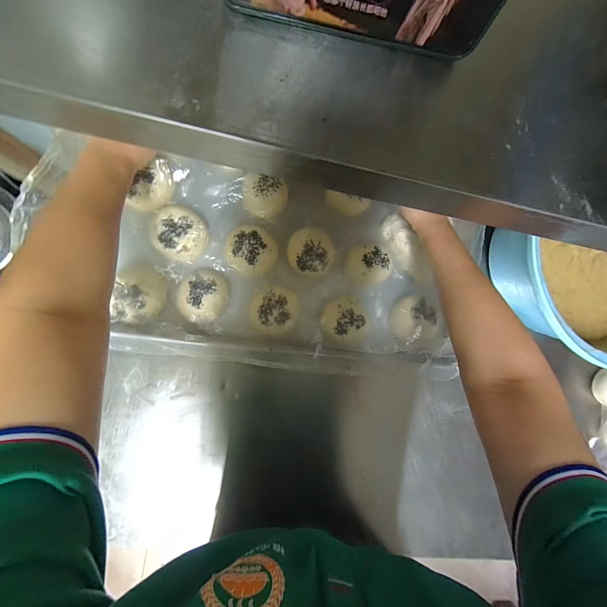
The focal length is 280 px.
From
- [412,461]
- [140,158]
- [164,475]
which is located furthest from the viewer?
[412,461]

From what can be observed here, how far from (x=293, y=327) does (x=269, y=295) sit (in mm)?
62

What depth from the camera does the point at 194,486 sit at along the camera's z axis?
43.8 cm

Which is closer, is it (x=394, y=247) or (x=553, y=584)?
(x=553, y=584)

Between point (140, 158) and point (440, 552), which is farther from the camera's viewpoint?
point (440, 552)

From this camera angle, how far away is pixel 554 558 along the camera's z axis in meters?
0.189

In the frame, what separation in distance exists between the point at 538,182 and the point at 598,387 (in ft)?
1.924

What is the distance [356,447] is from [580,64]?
1.830 feet

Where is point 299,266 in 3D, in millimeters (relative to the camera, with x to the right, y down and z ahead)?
(-6, -58, 437)

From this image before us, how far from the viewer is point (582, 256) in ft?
1.570

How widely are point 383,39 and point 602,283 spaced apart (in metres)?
0.579

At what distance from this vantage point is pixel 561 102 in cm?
21.2

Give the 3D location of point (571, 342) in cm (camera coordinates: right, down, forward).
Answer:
(37.6, 5.4, 39.0)

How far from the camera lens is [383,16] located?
0.546ft

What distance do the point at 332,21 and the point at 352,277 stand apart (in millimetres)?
318

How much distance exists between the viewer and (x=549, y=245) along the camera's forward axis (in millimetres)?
469

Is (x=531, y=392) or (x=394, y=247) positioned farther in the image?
(x=394, y=247)

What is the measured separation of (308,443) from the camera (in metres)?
0.563

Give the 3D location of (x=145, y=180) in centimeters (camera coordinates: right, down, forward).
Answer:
(-22.6, -17.6, 39.5)

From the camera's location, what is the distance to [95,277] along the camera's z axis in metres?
0.247

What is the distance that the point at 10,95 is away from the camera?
22.1 cm

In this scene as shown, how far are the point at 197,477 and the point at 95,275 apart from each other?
355 mm

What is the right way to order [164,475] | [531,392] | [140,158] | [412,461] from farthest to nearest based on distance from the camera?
1. [412,461]
2. [164,475]
3. [140,158]
4. [531,392]
